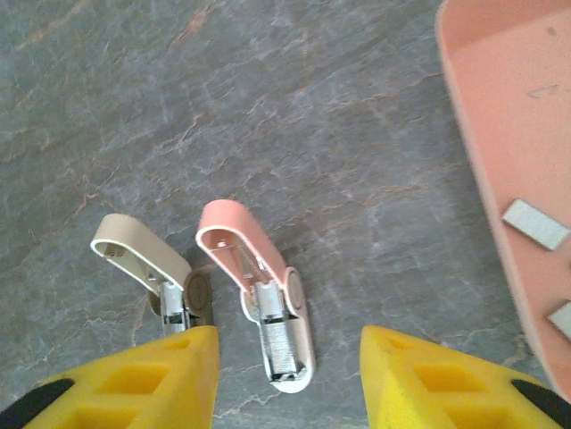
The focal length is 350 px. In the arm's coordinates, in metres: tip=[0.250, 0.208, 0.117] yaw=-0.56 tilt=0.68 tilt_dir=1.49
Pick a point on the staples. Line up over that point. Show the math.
Staples: at (535, 223)
Spot straight below the gripper: (356, 301)
Gap right in the picture ≈ 0.086 m
Gap up in the picture ≈ 0.038 m
Picture right, in the arm's axes = (cos(yaw), sin(yaw)) = (cos(-0.56), sin(-0.56)) = (0.847, -0.531)
Picture up, in the arm's axes = (-sin(yaw), cos(yaw)) = (0.531, 0.847)
Move = gap right · picture right + gap up · picture up = 0.086 · (0.847, -0.531) + 0.038 · (0.531, 0.847) = (0.093, -0.013) m
Goal = tip + move = (0.250, 0.208) + (0.093, -0.013) = (0.343, 0.195) m
Length of the move = √(0.093² + (-0.013)²) = 0.094 m
Lined up before the move (within 0.02 m)? 0.094 ≥ 0.02, so no
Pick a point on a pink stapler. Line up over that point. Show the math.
Pink stapler: at (268, 304)
Spot straight below the gripper: (356, 301)
Gap right in the picture ≈ -0.043 m
Gap up in the picture ≈ -0.001 m
Picture right, in the arm's axes = (cos(yaw), sin(yaw)) = (cos(-0.56), sin(-0.56)) = (0.847, -0.531)
Picture up, in the arm's axes = (-sin(yaw), cos(yaw)) = (0.531, 0.847)
Move = gap right · picture right + gap up · picture up = -0.043 · (0.847, -0.531) + (-0.001) · (0.531, 0.847) = (-0.037, 0.022) m
Goal = tip + move = (0.250, 0.208) + (-0.037, 0.022) = (0.213, 0.230) m
Length of the move = √((-0.037)² + 0.022²) = 0.043 m
Lined up before the move (within 0.02 m)? 0.043 ≥ 0.02, so no
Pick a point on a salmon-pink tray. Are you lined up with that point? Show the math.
Salmon-pink tray: at (500, 108)
Spot straight below the gripper: (356, 301)
Gap right in the picture ≈ 0.075 m
Gap up in the picture ≈ 0.098 m
Picture right, in the arm's axes = (cos(yaw), sin(yaw)) = (cos(-0.56), sin(-0.56)) = (0.847, -0.531)
Picture up, in the arm's axes = (-sin(yaw), cos(yaw)) = (0.531, 0.847)
Move = gap right · picture right + gap up · picture up = 0.075 · (0.847, -0.531) + 0.098 · (0.531, 0.847) = (0.116, 0.043) m
Goal = tip + move = (0.250, 0.208) + (0.116, 0.043) = (0.366, 0.251) m
Length of the move = √(0.116² + 0.043²) = 0.124 m
Lined up (within 0.02 m)? 0.124 ≥ 0.02, so no
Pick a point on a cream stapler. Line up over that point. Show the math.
Cream stapler: at (146, 264)
Spot straight below the gripper: (356, 301)
Gap right in the picture ≈ -0.106 m
Gap up in the picture ≈ 0.020 m
Picture right, in the arm's axes = (cos(yaw), sin(yaw)) = (cos(-0.56), sin(-0.56)) = (0.847, -0.531)
Picture up, in the arm's axes = (-sin(yaw), cos(yaw)) = (0.531, 0.847)
Move = gap right · picture right + gap up · picture up = -0.106 · (0.847, -0.531) + 0.020 · (0.531, 0.847) = (-0.079, 0.073) m
Goal = tip + move = (0.250, 0.208) + (-0.079, 0.073) = (0.171, 0.281) m
Length of the move = √((-0.079)² + 0.073²) = 0.108 m
Lined up before the move (within 0.02 m)? 0.108 ≥ 0.02, so no
